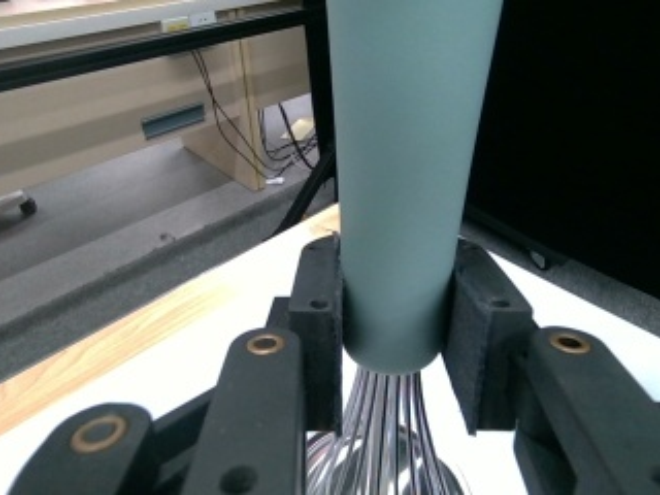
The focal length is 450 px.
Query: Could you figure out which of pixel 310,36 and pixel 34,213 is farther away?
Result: pixel 34,213
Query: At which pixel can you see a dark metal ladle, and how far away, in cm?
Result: There isn't a dark metal ladle in this view.
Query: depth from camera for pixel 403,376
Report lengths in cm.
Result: 10.1 centimetres
